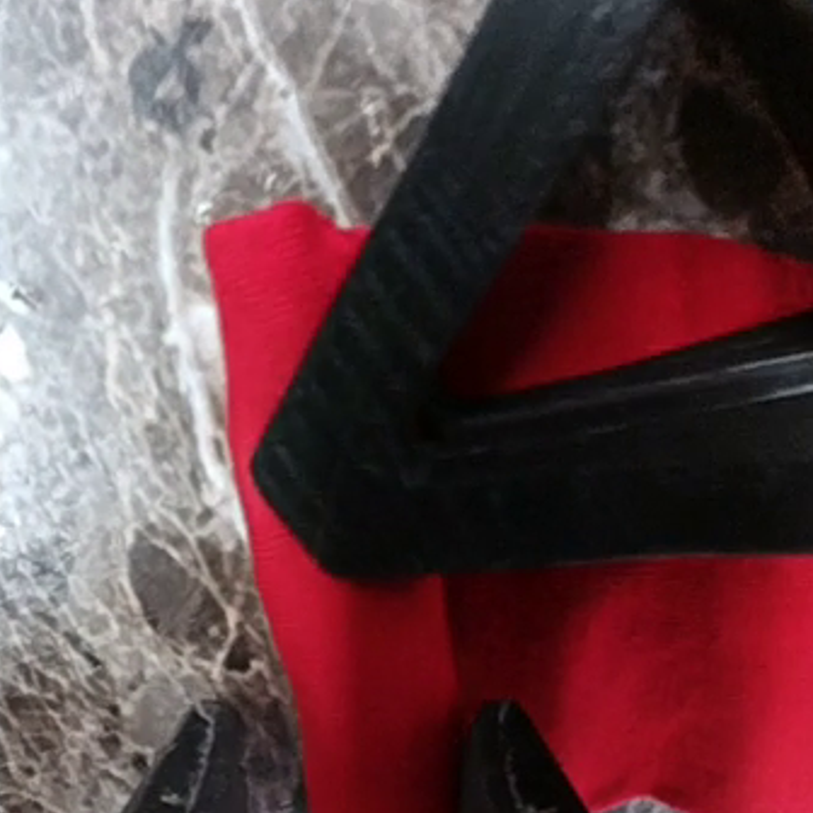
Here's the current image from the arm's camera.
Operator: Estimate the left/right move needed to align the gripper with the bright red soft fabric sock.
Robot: 0.058 m to the right.
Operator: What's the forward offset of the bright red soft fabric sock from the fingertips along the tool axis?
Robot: 0.014 m.
